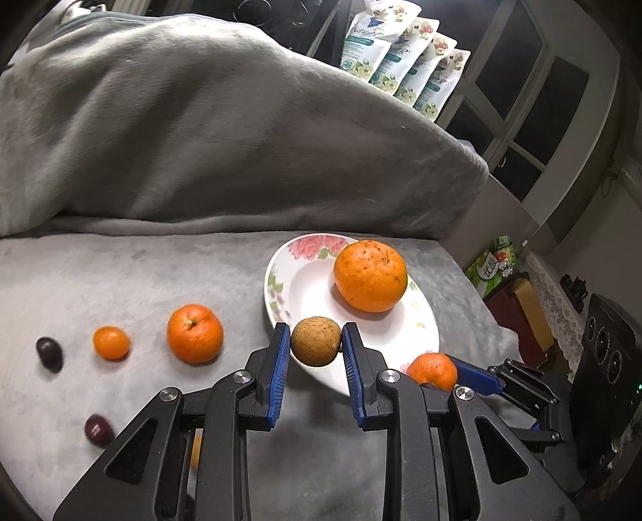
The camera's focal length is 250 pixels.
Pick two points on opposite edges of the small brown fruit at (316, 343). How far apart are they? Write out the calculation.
Real size ≈ 2.7 cm
Endpoints: (316, 316), (316, 367)
Size in the image = 367 − 316 = 51 px
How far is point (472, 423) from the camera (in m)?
0.052
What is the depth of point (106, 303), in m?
0.144
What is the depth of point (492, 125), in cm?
120.2
